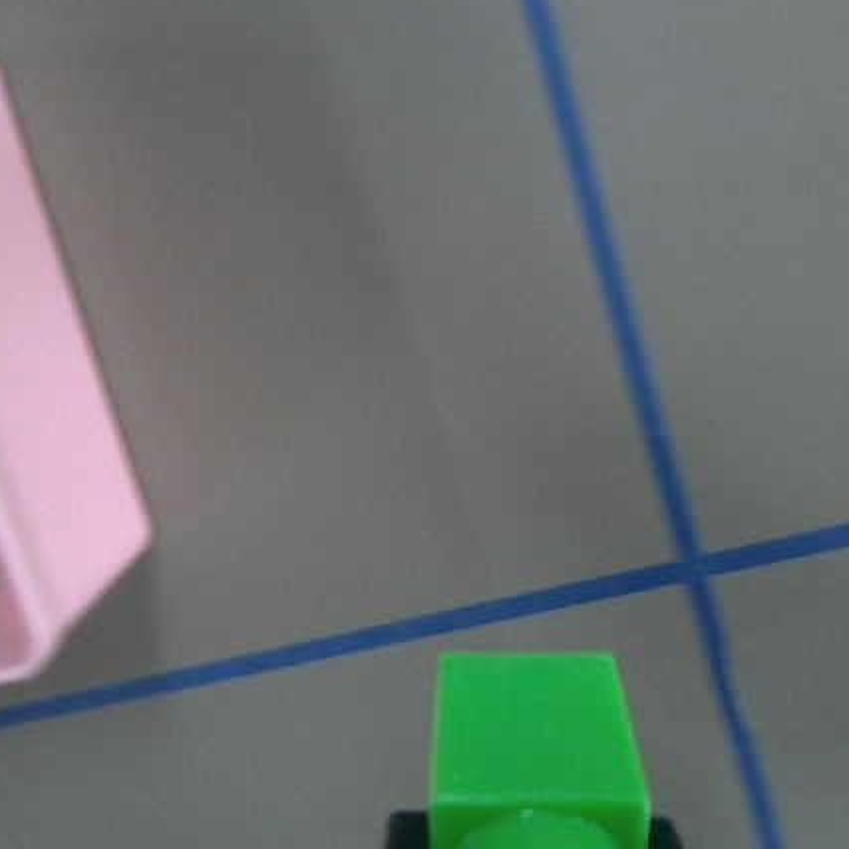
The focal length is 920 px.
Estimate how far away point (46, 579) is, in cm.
33.4
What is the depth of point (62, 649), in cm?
42.3
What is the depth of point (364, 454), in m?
0.388
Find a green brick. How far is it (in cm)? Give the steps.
Pixel: (535, 754)
Edge pixels: (434, 751), (637, 751)
Apparent size = 637 - 434 = 203 px
Real size: about 3.1 cm
Distance from the camera = focal length * real size / apparent size = 920 * 3.1 / 203 = 14.0 cm
